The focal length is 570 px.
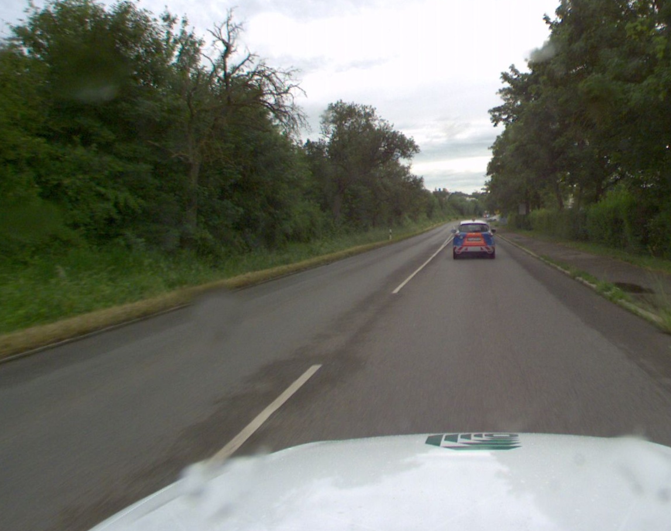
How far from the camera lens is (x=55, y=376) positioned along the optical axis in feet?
23.9

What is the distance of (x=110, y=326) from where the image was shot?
10.5 m

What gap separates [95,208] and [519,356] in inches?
620

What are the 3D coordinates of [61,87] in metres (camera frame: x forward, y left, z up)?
(20.29, 8.44, 5.71)

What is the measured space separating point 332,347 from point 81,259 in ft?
35.8

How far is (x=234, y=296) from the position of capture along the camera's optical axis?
14.0m

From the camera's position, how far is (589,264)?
1642 centimetres

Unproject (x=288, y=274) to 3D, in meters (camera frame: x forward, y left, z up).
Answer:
(19.32, 1.28, -0.26)

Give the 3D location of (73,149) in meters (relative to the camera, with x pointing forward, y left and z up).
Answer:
(20.48, 8.08, 3.80)

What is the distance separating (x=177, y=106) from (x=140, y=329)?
513 inches

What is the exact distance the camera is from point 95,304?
13201mm

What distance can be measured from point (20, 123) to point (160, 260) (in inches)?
201

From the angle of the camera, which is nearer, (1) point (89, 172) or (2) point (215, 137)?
(1) point (89, 172)

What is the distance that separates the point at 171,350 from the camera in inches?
314

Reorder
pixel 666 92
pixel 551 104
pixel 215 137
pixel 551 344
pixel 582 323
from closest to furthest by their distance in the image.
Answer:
pixel 551 344, pixel 582 323, pixel 666 92, pixel 551 104, pixel 215 137

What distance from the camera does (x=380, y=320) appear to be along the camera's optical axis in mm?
8747

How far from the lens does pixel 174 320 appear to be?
35.1 feet

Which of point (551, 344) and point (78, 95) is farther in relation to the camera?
point (78, 95)

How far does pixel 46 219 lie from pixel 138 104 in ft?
17.0

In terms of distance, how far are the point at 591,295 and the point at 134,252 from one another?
1344 centimetres

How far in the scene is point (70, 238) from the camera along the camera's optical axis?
17.5 m

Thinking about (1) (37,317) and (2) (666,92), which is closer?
(1) (37,317)

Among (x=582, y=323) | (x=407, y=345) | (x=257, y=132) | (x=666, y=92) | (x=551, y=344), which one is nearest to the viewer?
(x=551, y=344)
